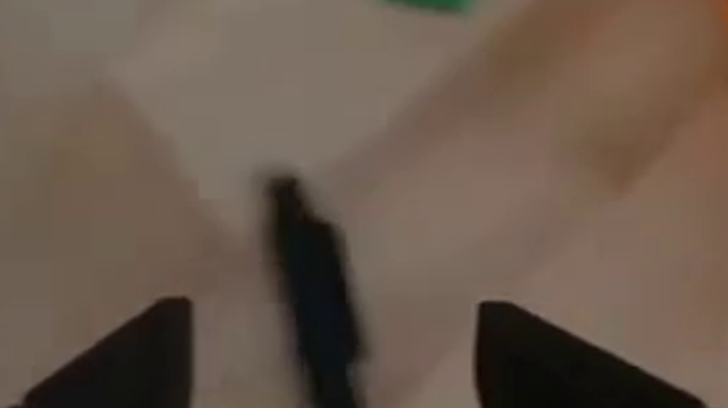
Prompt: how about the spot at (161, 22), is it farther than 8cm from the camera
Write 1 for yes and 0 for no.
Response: 1

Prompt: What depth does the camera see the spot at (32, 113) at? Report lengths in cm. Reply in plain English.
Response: It's about 14.0cm away.

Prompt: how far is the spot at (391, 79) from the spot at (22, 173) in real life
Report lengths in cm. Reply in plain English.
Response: I get 7.4cm.

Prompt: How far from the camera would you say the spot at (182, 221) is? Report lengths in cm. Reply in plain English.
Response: 15.6cm.

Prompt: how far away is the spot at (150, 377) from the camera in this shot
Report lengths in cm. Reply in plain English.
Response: 8.0cm, roughly.

